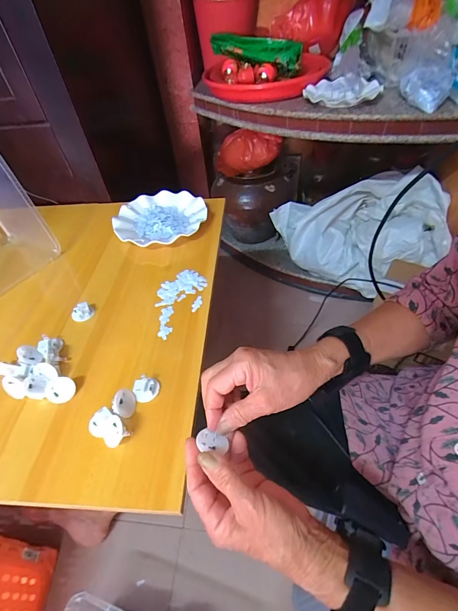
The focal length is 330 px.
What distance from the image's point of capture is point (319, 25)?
3.074 ft

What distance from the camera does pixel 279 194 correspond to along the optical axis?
1152mm

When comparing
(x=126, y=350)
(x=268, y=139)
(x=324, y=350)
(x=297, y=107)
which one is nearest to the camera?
(x=324, y=350)

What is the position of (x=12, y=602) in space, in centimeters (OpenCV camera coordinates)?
(-38.2, 52.4, 57.4)

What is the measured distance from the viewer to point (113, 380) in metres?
0.429

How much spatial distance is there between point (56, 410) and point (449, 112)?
0.926m

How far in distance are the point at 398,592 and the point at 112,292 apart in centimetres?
51.6

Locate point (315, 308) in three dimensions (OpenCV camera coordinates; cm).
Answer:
(30.7, 1.0, 115.8)

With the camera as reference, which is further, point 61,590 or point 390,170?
point 390,170

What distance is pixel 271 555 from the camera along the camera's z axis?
0.268 metres

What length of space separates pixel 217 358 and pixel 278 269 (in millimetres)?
435

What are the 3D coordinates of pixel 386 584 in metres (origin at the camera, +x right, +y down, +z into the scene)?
(0.128, 0.226, 0.264)

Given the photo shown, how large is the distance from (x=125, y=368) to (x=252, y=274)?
848 millimetres

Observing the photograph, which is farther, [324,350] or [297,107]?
[297,107]

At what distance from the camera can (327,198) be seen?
1022mm

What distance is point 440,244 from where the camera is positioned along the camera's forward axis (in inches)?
34.72

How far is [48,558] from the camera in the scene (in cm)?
67.6

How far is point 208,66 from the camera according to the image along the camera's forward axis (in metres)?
0.951

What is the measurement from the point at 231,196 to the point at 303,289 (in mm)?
421

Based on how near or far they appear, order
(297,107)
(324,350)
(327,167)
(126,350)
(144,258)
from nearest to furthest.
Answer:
(324,350), (126,350), (144,258), (297,107), (327,167)

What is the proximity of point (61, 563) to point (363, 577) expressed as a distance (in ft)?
2.363

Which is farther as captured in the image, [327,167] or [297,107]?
[327,167]

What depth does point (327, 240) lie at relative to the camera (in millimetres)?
1029
